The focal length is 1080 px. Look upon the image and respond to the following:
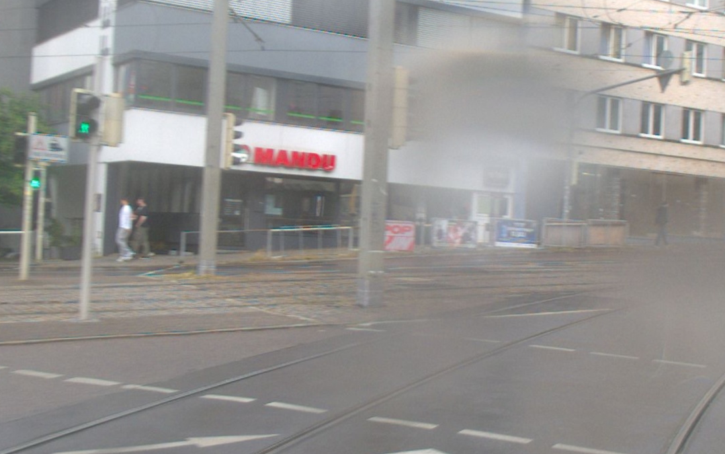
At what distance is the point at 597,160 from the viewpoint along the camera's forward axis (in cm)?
4292

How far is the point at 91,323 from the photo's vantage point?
43.7 ft

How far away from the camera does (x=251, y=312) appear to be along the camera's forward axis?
1463 cm

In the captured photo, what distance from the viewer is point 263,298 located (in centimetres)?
1727

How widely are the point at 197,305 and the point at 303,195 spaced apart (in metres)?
21.7

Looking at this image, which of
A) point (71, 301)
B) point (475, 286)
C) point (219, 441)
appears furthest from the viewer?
point (475, 286)

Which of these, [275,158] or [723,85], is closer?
[275,158]

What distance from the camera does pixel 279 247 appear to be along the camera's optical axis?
122ft

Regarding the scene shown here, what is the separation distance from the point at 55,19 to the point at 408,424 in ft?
119

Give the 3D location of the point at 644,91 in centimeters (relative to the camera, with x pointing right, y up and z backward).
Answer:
(1152, 529, -4409)

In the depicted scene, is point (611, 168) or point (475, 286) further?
point (611, 168)

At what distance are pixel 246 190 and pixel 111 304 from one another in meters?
28.6

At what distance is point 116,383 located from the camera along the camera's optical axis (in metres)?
9.10

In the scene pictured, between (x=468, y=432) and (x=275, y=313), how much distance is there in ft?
24.8

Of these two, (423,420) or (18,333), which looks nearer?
(423,420)

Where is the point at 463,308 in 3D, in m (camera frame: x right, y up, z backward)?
(1.46, -1.11, -15.67)

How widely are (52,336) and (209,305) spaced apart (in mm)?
4305

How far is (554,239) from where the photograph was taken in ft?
125

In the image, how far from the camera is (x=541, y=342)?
12.1 m

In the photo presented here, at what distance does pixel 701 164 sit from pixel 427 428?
4125 cm

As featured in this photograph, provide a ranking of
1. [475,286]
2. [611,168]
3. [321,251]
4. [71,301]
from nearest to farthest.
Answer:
1. [71,301]
2. [475,286]
3. [321,251]
4. [611,168]

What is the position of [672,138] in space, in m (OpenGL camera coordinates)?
(12.95, 3.52, -44.94)

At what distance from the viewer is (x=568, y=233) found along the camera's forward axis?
1511 inches
